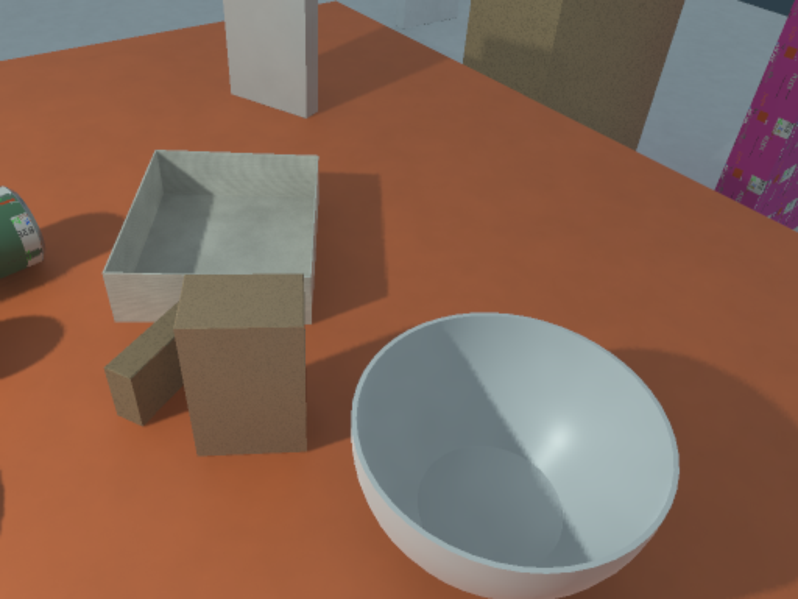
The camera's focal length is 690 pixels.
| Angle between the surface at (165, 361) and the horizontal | 90° |
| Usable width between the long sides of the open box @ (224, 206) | 6.5 inches |
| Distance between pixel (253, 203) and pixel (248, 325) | 13.9 inches |
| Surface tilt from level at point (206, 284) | 0° |
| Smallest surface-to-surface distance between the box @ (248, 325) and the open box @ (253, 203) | 3.4 inches |
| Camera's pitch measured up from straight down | 50° |
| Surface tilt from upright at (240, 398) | 0° |
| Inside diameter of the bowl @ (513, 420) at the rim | 7.5 inches |
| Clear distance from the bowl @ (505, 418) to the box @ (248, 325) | 1.5 inches |
